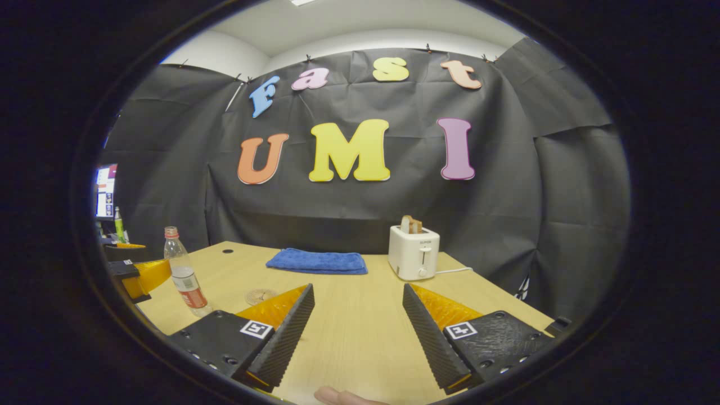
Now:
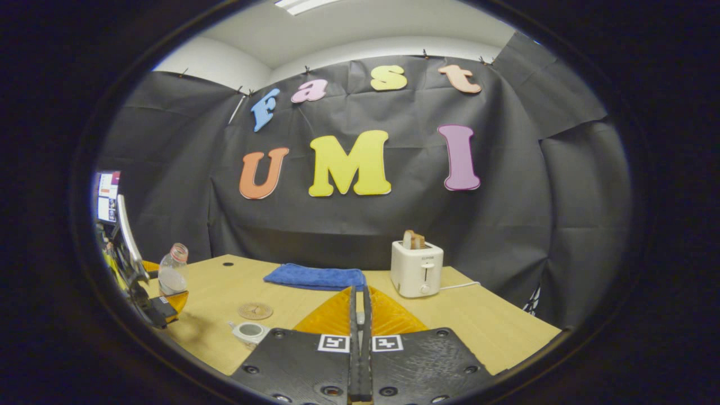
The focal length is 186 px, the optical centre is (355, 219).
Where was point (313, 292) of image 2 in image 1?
[316, 276]
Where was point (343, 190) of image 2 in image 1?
[343, 175]
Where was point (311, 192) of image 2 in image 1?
[311, 177]
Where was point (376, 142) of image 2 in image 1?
[377, 131]
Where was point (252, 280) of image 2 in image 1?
[254, 266]
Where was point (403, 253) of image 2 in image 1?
[402, 237]
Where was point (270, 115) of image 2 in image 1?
[269, 101]
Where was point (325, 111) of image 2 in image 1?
[327, 99]
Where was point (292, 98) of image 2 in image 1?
[293, 85]
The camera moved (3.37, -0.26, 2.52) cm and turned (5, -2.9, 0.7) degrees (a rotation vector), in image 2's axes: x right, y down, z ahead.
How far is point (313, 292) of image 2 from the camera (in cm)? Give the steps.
In image 1: (316, 276)
Lens distortion: too large to triangulate
Depth ≈ 51.9 cm
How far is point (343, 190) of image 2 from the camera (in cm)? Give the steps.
In image 1: (343, 175)
Lens distortion: small
With the camera's turn undone = (343, 175) rotated by (-5, 2.9, -0.7) degrees = (352, 192)
Shift in x = 352 − 343 = 9 px, too small to triangulate
Depth ≈ 70.0 cm
